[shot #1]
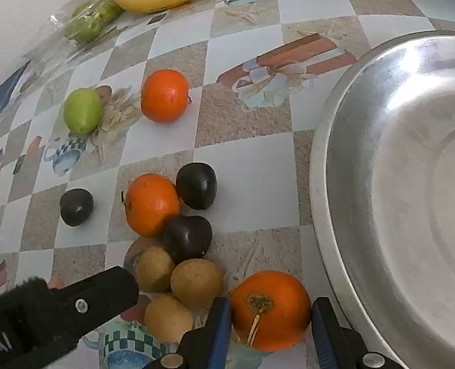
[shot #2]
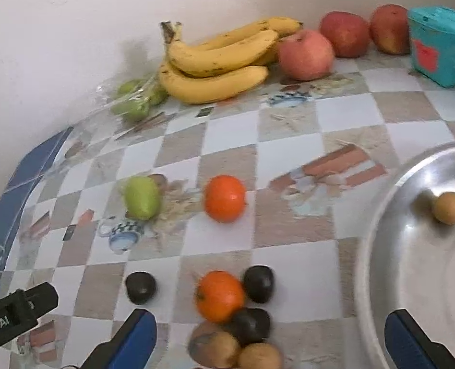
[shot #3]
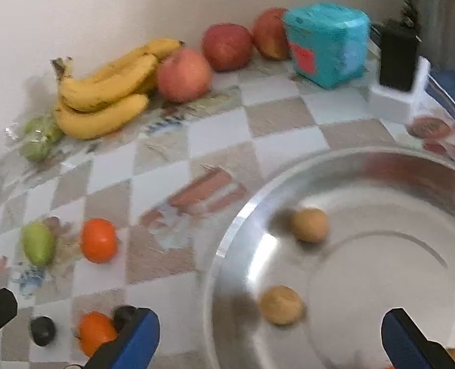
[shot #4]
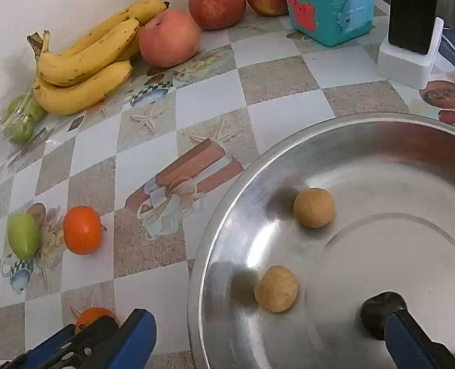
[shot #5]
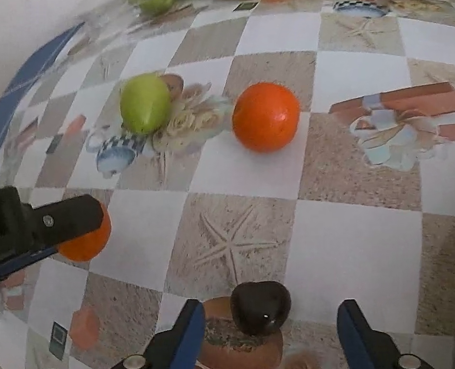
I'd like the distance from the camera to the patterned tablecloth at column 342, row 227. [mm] Approx. 136 mm
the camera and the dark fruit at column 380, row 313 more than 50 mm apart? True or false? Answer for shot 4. True
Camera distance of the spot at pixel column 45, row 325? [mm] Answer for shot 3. Approx. 208 mm
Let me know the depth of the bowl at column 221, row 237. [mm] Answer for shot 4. Approx. 167 mm
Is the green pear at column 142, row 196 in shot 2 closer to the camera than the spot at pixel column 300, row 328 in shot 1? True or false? False
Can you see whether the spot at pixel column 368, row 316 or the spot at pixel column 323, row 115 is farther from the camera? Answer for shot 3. The spot at pixel column 323, row 115
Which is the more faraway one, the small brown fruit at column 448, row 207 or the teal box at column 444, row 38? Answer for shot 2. The teal box
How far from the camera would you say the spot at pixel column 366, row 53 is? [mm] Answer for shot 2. Approx. 374 mm
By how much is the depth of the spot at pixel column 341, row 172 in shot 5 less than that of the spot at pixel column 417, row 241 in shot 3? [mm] 29 mm
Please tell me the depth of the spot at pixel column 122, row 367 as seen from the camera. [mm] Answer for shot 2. Approx. 75 mm
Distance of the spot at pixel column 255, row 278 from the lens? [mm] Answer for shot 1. Approx. 116 mm
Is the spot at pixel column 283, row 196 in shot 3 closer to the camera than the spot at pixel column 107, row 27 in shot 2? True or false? True
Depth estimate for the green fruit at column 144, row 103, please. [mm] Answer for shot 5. Approx. 194 mm
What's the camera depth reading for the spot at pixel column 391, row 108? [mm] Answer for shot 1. Approx. 154 mm
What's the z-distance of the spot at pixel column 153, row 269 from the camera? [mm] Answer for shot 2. Approx. 256 mm
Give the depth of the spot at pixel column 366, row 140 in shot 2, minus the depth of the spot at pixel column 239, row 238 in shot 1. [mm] 97 mm
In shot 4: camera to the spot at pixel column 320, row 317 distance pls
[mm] Approx. 153 mm
